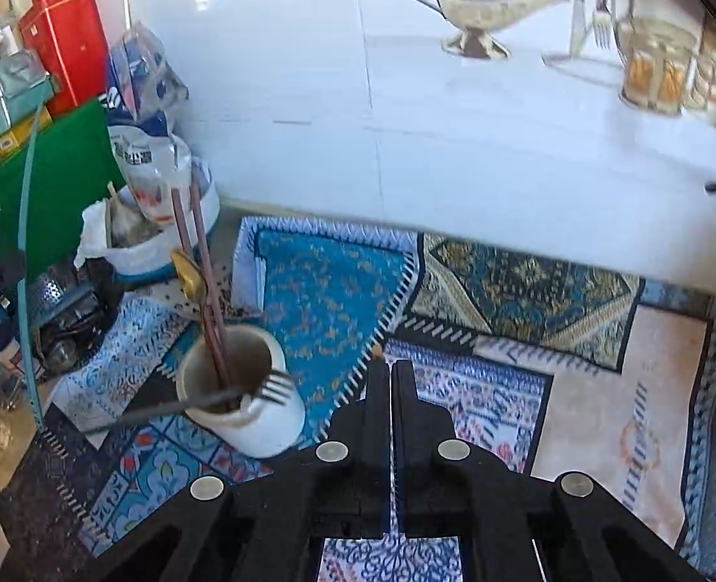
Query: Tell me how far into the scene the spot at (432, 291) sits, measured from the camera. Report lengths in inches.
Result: 17.5 inches.
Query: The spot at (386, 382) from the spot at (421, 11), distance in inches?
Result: 11.5 inches.
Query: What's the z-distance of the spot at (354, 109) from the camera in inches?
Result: 14.1 inches.
